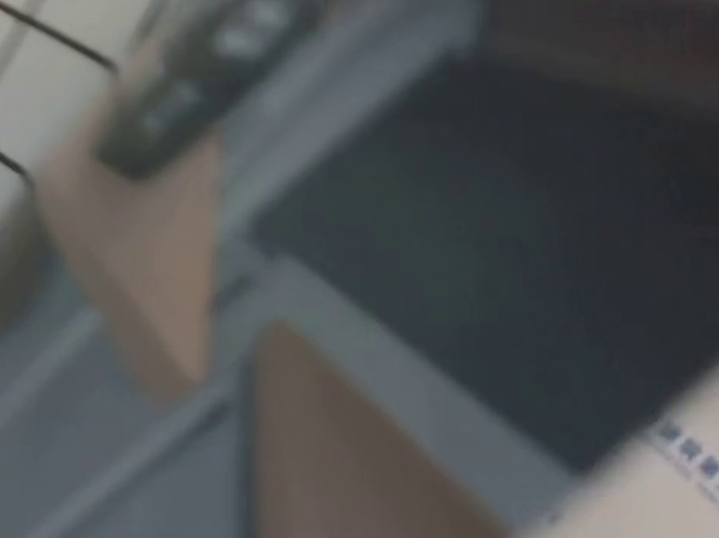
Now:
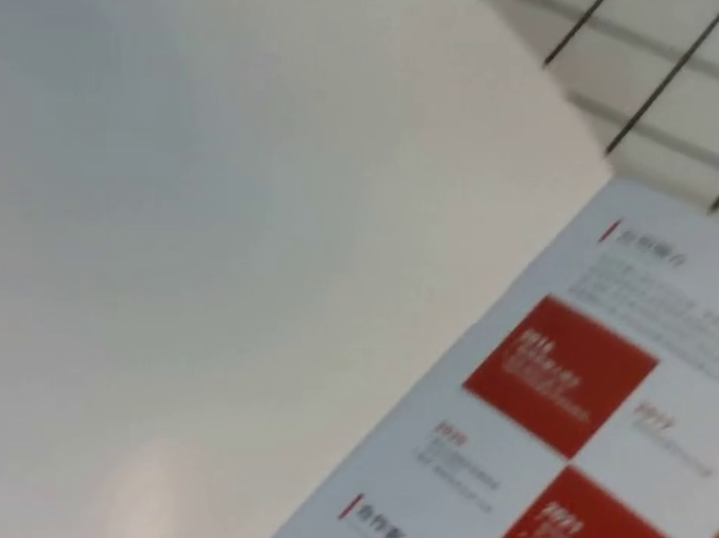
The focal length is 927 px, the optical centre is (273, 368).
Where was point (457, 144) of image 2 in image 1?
out of view
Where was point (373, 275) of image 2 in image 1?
out of view
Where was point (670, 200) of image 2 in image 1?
out of view
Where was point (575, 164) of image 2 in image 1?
out of view
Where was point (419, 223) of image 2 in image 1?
out of view
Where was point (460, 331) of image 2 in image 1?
out of view
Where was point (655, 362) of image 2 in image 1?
out of view
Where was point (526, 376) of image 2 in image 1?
out of view
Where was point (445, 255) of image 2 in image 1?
out of view
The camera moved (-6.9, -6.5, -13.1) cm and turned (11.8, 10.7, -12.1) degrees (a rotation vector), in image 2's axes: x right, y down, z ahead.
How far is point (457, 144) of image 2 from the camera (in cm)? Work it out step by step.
Match in image 1: out of view, so can't triangulate
Depth ≈ 38.0 cm
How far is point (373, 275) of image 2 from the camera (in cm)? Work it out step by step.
Match in image 1: out of view, so can't triangulate
Depth ≈ 36.7 cm
